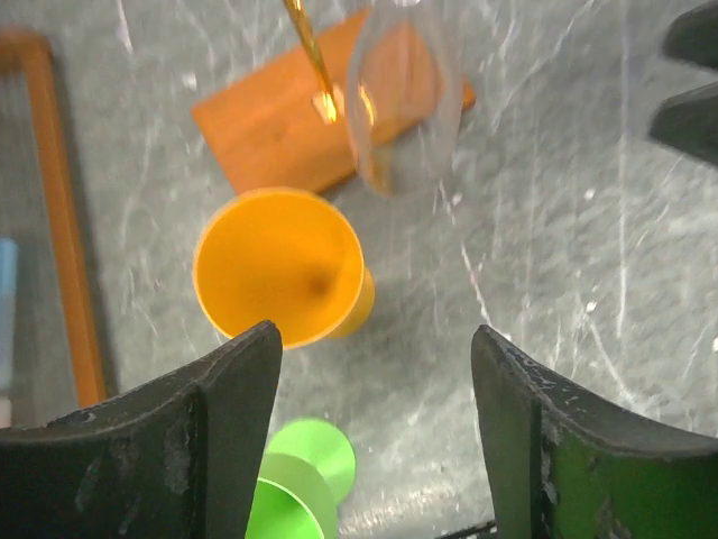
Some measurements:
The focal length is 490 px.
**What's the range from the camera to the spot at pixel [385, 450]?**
15.2 inches

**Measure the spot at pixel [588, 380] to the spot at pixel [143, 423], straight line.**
14.9 inches

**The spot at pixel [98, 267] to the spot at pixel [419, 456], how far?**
12.3 inches

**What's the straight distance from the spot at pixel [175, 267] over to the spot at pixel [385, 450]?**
9.1 inches

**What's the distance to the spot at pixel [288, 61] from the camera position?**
16.3 inches

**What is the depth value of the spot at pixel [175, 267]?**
16.6 inches

